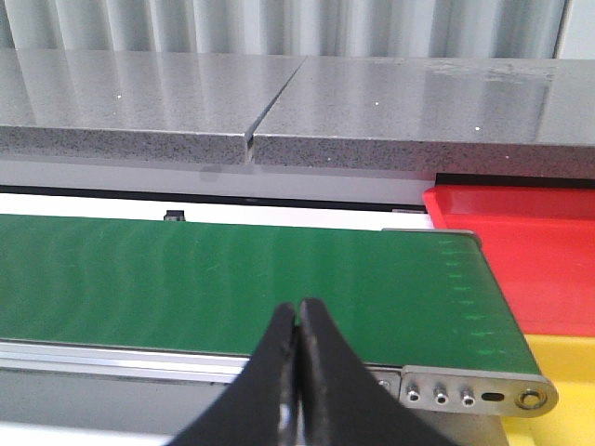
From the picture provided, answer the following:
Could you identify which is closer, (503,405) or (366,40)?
(503,405)

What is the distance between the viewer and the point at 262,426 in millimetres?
65

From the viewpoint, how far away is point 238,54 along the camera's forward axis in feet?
3.556

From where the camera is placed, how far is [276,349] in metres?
0.089

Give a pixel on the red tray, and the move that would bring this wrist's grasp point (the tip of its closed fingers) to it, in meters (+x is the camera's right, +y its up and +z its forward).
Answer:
(530,252), offset (0.244, -0.010, 0.367)

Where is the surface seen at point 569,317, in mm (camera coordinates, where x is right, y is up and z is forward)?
(234, -90, 394)

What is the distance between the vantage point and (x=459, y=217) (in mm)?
543

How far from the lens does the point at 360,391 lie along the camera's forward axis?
0.244 feet

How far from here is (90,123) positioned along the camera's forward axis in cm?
56.8

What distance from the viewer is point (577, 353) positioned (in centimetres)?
32.3

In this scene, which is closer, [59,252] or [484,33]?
[59,252]

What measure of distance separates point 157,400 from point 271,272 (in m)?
0.109

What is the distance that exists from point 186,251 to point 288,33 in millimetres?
855

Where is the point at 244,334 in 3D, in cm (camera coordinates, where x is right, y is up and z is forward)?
(-3.0, -7.3, 27.3)

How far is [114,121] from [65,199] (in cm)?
12.3

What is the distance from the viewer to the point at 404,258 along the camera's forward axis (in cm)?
34.5

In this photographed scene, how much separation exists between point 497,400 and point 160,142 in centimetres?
44.0

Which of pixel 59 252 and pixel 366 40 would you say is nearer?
pixel 59 252
